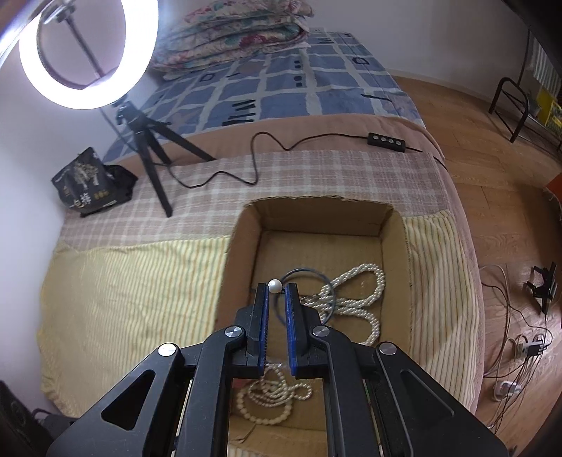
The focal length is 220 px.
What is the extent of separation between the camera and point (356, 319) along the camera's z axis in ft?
0.693

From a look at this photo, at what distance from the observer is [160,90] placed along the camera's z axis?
74.5 cm

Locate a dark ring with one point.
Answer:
[329, 284]

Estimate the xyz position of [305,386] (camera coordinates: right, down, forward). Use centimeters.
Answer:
(3.0, 16.2, 18.5)

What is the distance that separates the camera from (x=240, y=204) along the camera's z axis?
1.042ft

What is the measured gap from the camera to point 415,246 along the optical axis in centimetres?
23.2

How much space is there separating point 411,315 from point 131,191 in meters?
0.522

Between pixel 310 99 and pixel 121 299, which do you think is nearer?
pixel 121 299

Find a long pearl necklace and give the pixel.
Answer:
(355, 295)

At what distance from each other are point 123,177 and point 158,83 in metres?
0.817

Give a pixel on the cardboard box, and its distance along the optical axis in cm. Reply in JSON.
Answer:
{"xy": [239, 243], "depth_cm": 22.6}

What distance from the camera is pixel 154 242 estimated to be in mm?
316

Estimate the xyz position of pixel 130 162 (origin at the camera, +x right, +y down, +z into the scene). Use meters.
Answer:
(-0.388, -0.188, 0.454)

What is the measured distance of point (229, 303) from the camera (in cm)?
20.8

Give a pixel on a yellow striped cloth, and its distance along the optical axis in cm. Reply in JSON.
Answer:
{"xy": [134, 292], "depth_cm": 28.1}

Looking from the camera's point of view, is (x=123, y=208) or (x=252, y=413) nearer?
(x=252, y=413)

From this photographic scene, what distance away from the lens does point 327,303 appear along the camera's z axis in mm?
216

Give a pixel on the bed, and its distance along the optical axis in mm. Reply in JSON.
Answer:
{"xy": [316, 91], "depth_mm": 460}

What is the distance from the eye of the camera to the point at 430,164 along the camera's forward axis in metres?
0.274

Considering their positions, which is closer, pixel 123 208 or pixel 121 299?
pixel 121 299

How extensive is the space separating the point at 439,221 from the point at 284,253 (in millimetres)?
219

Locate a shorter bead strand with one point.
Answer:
(270,401)

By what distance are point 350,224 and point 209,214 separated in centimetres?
20.5
